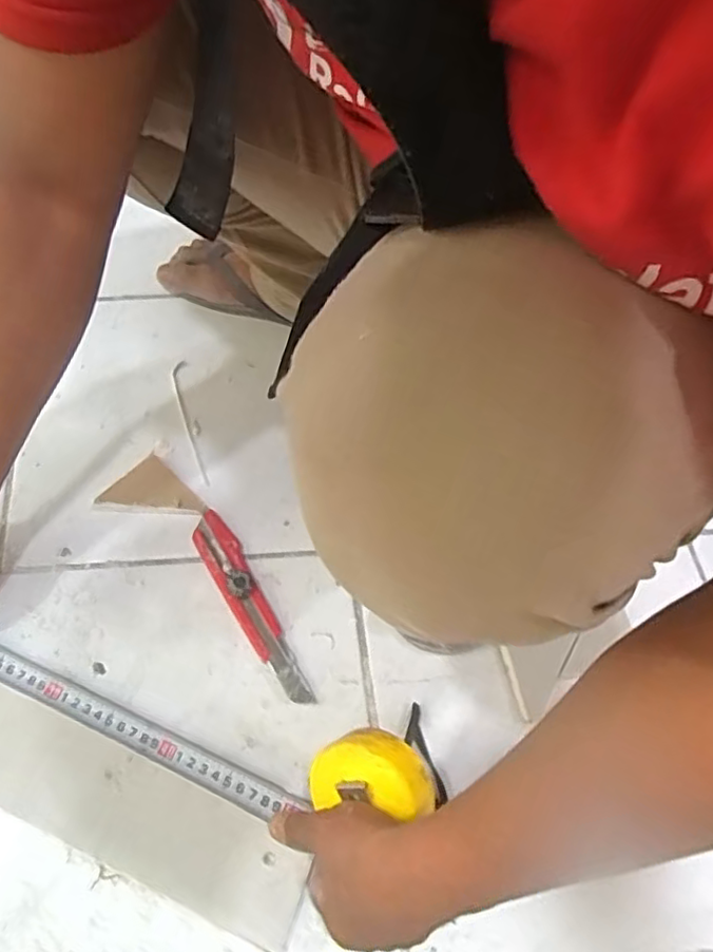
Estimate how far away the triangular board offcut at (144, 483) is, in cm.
56.4
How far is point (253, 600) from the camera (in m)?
0.517
